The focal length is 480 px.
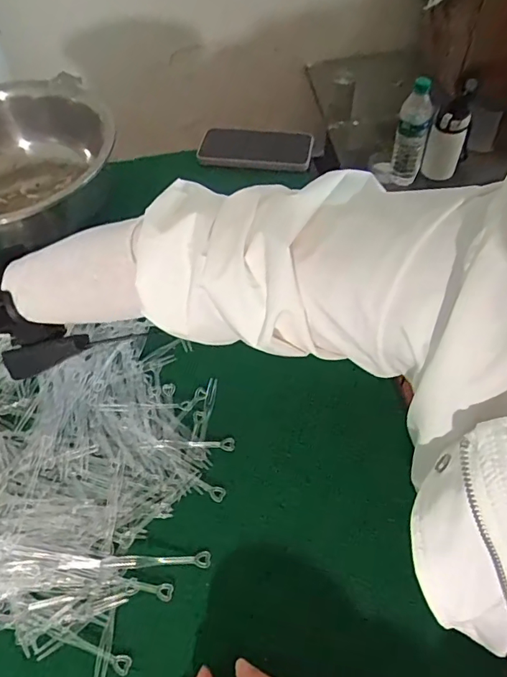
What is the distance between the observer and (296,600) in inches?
14.68

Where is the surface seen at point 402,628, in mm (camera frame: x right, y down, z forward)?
(111, 216, 351)

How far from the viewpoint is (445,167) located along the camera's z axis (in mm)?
1097

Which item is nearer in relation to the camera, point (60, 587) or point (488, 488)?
point (488, 488)

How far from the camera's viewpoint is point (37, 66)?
55.38 inches

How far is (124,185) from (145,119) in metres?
1.00

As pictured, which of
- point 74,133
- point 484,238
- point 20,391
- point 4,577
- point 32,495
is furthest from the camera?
point 74,133

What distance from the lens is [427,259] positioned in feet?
0.79

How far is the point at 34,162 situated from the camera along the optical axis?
0.67m

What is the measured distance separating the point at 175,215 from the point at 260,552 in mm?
273

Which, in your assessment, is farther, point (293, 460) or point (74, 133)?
point (74, 133)

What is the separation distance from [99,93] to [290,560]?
149.3 cm

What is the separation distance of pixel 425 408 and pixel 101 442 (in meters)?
0.31

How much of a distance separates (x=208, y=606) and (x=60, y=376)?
258 mm

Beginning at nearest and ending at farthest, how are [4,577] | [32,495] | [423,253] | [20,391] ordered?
[423,253] < [4,577] < [32,495] < [20,391]

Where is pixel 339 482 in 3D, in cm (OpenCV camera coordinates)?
(7.3, 12.1, 40.2)

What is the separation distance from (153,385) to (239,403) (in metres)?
0.09

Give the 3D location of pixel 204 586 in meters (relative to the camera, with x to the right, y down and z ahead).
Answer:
(-0.039, 0.199, 0.380)

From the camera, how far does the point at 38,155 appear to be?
0.67 metres

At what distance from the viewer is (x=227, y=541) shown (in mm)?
399

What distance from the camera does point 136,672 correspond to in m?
0.35

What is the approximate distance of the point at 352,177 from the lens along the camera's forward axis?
0.33 metres

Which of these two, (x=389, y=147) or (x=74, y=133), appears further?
(x=389, y=147)
